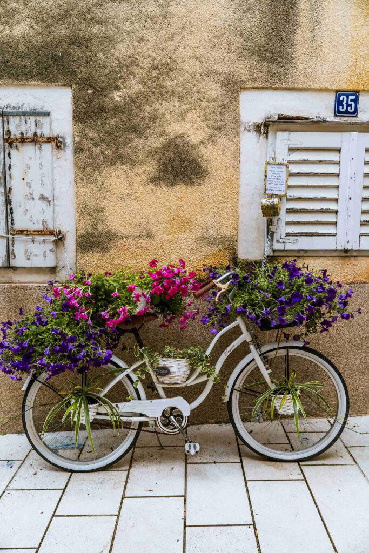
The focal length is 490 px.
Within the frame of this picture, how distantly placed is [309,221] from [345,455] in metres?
1.73

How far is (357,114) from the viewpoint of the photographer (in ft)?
12.2

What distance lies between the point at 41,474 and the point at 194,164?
245cm

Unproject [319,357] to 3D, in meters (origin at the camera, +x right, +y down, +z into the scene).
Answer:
(0.94, 0.56, 3.43)

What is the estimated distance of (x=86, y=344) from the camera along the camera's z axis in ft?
10.1

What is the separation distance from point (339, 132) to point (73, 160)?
6.63 feet

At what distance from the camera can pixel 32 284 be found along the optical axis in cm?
376

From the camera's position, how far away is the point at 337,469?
334 centimetres

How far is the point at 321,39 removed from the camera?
3623mm

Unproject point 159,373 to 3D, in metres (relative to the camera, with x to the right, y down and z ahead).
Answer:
(-0.17, 0.66, 3.33)

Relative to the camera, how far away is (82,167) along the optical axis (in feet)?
12.0

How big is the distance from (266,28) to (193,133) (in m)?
0.92

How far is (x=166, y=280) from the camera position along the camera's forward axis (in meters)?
3.16

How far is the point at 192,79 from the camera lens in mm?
3613

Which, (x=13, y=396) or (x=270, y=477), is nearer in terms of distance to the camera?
(x=270, y=477)

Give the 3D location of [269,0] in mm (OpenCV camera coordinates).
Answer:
(622, -2013, 3574)

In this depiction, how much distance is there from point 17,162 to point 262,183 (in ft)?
6.06

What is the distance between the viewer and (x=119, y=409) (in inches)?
132

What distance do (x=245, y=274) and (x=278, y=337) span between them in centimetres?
81
